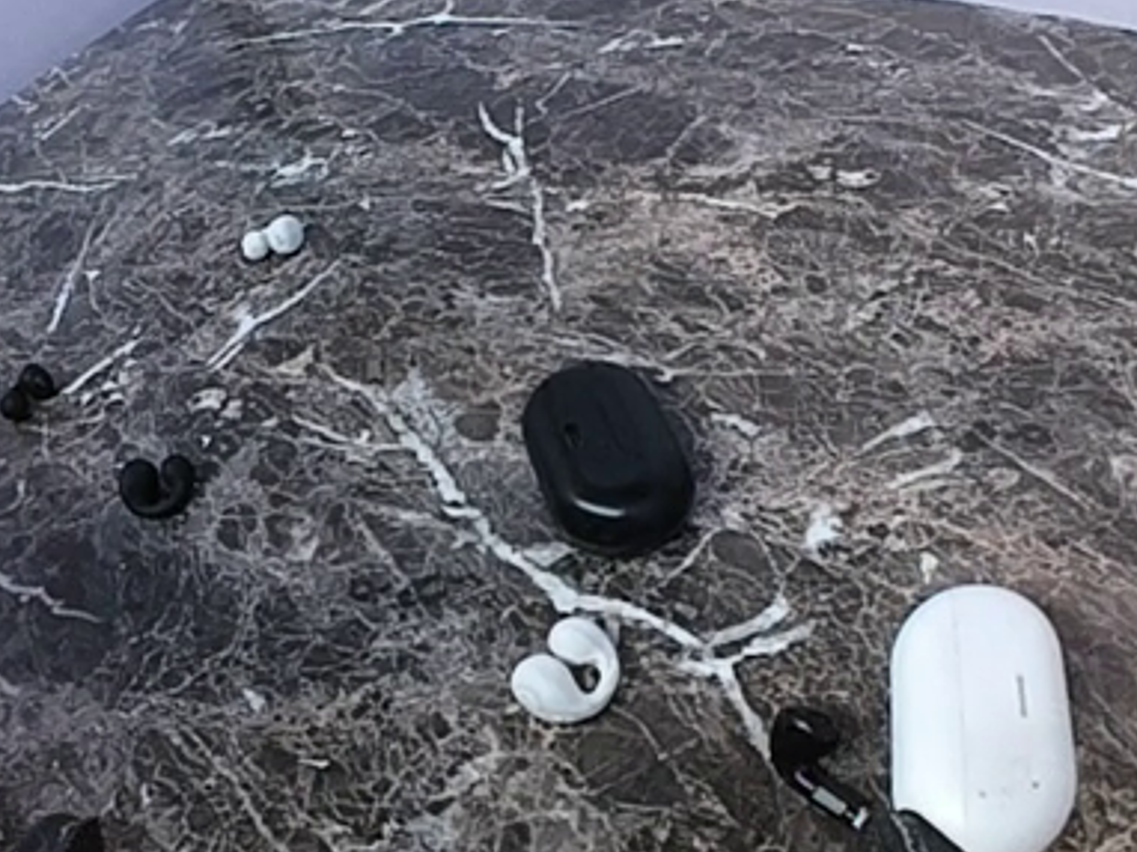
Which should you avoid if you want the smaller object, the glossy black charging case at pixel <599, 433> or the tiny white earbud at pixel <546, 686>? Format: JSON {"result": "the glossy black charging case"}
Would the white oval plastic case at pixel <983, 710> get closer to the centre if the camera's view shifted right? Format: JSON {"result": "yes"}
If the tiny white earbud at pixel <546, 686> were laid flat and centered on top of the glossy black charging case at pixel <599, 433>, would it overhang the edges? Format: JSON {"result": "no"}
